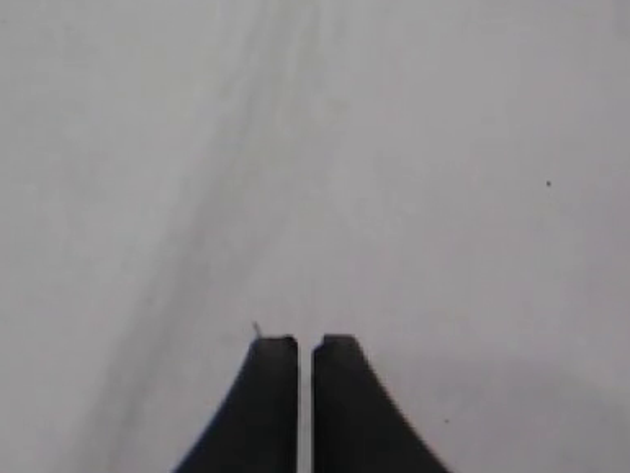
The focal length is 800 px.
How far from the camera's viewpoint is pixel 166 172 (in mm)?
213

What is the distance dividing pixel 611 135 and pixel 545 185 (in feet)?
0.118

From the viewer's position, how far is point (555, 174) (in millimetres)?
249

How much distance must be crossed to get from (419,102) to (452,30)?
0.117ft

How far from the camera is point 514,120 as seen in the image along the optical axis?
0.837 ft

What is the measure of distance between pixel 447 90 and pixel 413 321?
8.0 centimetres

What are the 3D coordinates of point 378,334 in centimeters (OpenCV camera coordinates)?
(1.6, 2.5, 21.0)

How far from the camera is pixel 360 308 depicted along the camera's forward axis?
0.212m

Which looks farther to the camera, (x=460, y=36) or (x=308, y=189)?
(x=460, y=36)

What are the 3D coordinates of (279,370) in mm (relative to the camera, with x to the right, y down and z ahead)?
(-4, 16, 97)

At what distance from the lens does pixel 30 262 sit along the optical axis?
0.194m

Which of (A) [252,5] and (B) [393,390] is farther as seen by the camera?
(A) [252,5]

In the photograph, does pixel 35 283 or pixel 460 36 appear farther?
pixel 460 36

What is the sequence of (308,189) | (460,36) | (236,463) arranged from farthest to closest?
(460,36) > (308,189) > (236,463)

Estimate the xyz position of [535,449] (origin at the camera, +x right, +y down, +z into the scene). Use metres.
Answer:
(0.055, 0.052, 0.208)

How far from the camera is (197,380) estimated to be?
19.3 centimetres

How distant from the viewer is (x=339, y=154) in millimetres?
231

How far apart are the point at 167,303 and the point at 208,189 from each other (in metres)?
0.035

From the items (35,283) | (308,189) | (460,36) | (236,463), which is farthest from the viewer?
(460,36)

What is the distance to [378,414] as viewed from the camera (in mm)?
88

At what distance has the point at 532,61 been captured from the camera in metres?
0.269

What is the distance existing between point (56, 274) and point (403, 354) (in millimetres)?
89
